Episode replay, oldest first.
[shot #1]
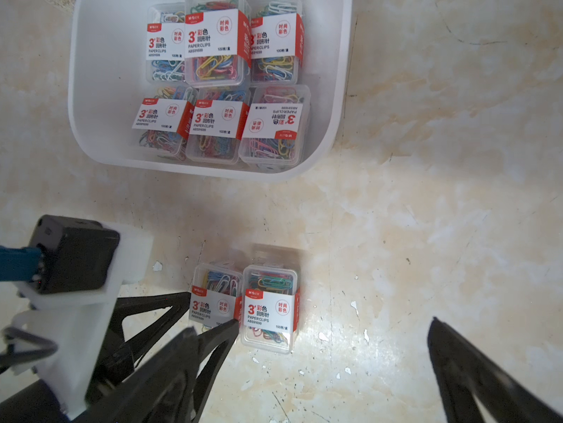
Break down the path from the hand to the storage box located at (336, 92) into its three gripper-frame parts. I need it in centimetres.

1.3 cm right, then 8.1 cm up, then 11.1 cm forward

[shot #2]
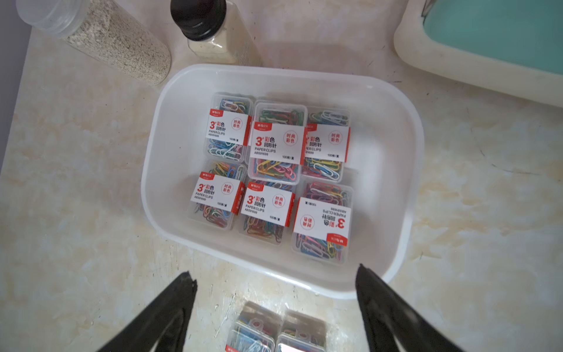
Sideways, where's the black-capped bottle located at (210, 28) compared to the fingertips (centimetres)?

5.5 cm left

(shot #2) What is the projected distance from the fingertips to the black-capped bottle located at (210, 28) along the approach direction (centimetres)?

12.9 cm

